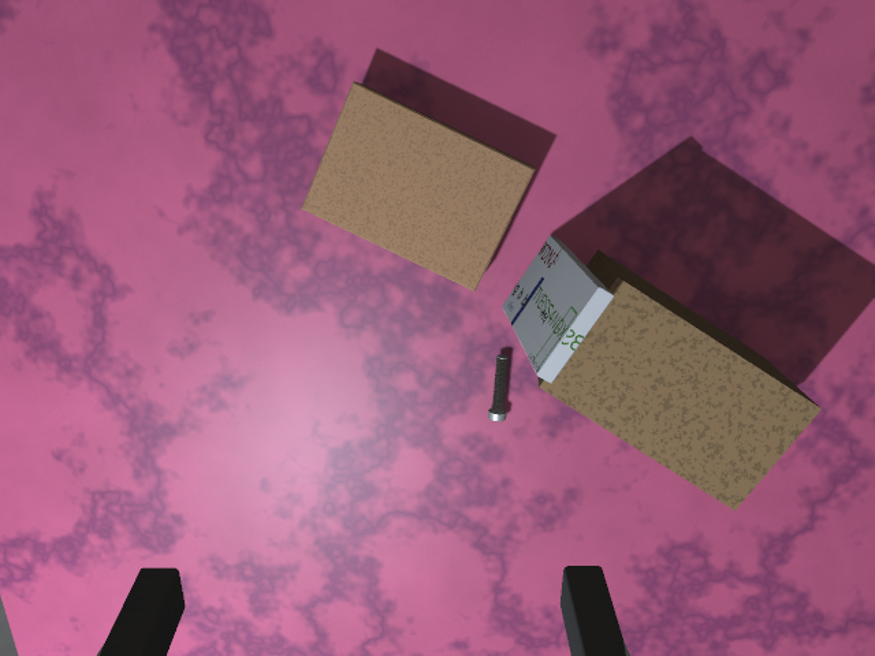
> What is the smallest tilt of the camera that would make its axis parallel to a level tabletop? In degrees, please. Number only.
74
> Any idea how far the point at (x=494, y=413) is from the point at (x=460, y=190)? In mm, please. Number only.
114
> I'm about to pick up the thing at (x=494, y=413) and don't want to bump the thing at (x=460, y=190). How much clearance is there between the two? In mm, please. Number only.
37
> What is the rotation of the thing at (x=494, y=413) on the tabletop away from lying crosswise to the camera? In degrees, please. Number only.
86
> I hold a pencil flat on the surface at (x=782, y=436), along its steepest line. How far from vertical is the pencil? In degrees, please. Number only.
90
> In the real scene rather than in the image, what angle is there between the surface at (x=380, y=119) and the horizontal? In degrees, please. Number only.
0
